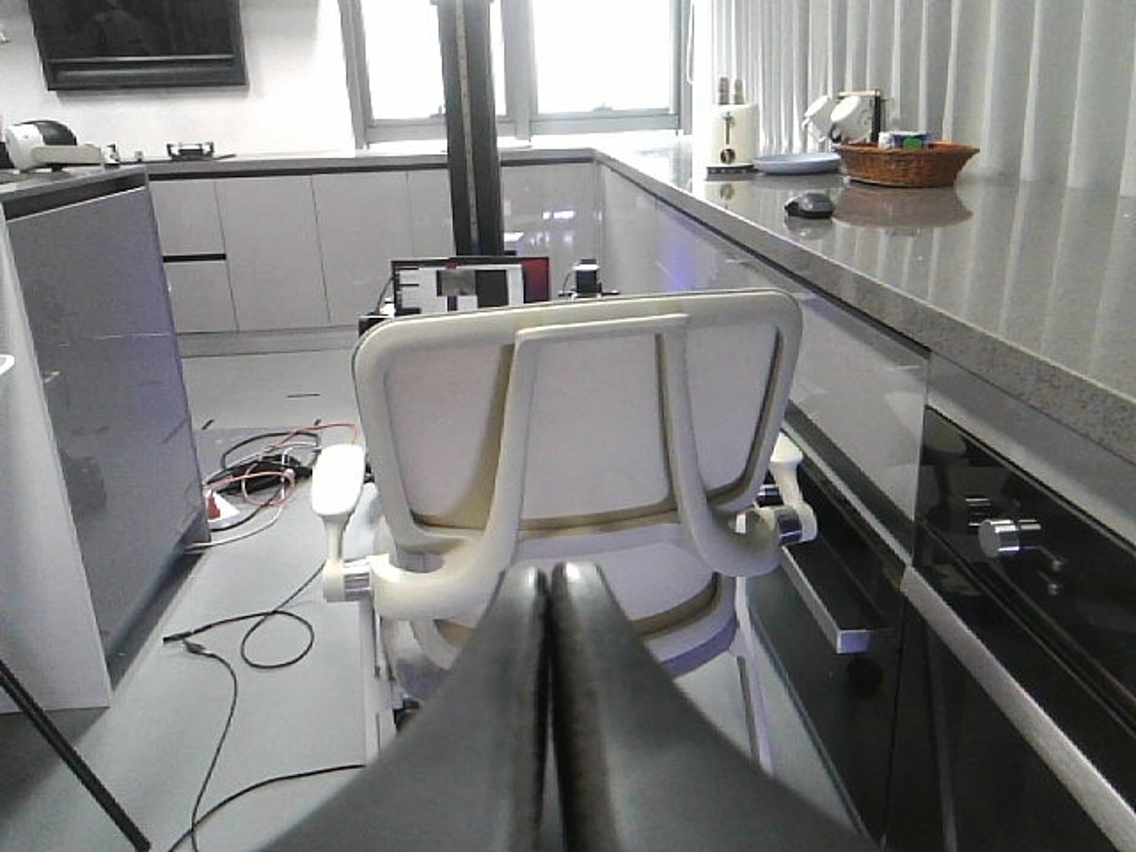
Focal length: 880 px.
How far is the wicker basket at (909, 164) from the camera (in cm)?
176.7
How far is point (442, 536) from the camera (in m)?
0.886
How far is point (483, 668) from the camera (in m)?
0.086
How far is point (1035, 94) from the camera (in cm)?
168.5
